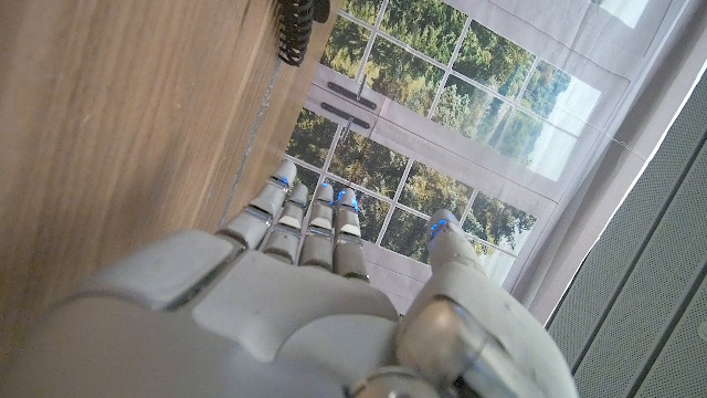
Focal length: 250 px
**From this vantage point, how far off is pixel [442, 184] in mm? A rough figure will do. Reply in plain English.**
It's about 653 millimetres away.

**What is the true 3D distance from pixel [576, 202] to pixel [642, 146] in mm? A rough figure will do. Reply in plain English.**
Straight line: 196 millimetres.

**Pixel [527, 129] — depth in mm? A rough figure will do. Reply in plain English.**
642 millimetres from the camera.

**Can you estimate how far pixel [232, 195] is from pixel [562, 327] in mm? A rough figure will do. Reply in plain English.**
Close to 1654 millimetres.

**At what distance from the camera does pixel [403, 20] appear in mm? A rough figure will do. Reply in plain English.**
I'd estimate 577 millimetres.

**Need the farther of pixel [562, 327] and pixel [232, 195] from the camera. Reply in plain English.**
Pixel [562, 327] is farther.

